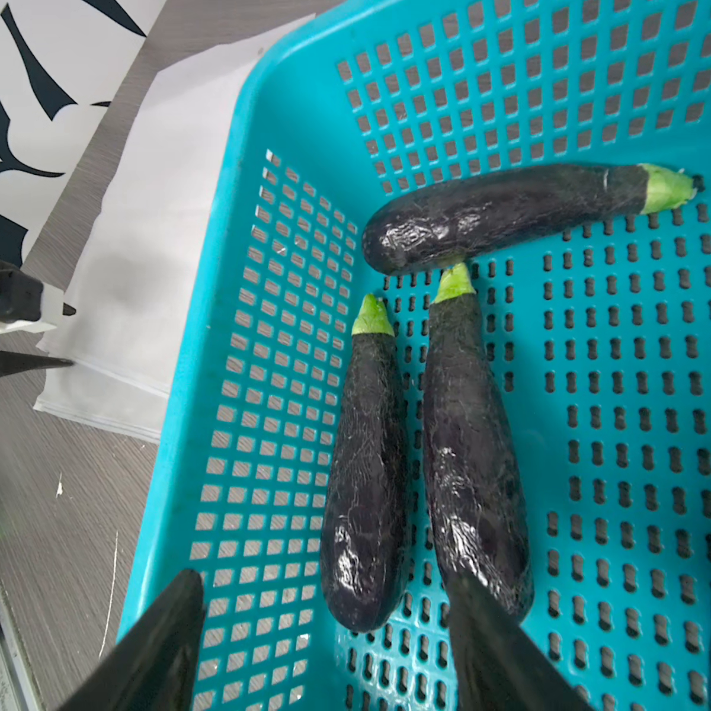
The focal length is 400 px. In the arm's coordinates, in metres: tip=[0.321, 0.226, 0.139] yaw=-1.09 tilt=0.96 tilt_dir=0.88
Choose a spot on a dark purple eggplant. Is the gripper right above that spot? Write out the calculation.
Dark purple eggplant: at (364, 541)
Going straight down, the gripper lands at: (455, 561)
Gap right in the image ≈ -0.029 m
Gap up in the image ≈ 0.007 m
Image right, in the arm's axes = (cos(yaw), sin(yaw)) = (cos(-1.09), sin(-1.09)) = (0.462, -0.887)
Image up, in the arm's axes = (-sin(yaw), cos(yaw)) = (0.887, 0.462)
Move = gap right × image right + gap up × image up = -0.029 × (0.462, -0.887) + 0.007 × (0.887, 0.462) = (-0.007, 0.029) m
Goal = tip + move = (0.321, 0.226) + (-0.007, 0.029) = (0.314, 0.255) m
Length of the move = √((-0.007)² + 0.029²) = 0.030 m
Lined up (within 0.02 m)? 0.030 ≥ 0.02, so no
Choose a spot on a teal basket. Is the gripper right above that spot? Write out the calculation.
Teal basket: at (652, 322)
Going straight down, the gripper lands at: (455, 561)
Gap right in the image ≈ 0.099 m
Gap up in the image ≈ 0.095 m
Image right, in the arm's axes = (cos(yaw), sin(yaw)) = (cos(-1.09), sin(-1.09)) = (0.462, -0.887)
Image up, in the arm's axes = (-sin(yaw), cos(yaw)) = (0.887, 0.462)
Move = gap right × image right + gap up × image up = 0.099 × (0.462, -0.887) + 0.095 × (0.887, 0.462) = (0.130, -0.044) m
Goal = tip + move = (0.321, 0.226) + (0.130, -0.044) = (0.451, 0.182) m
Length of the move = √(0.130² + (-0.044)²) = 0.137 m
Lined up (within 0.02 m)? 0.137 ≥ 0.02, so no
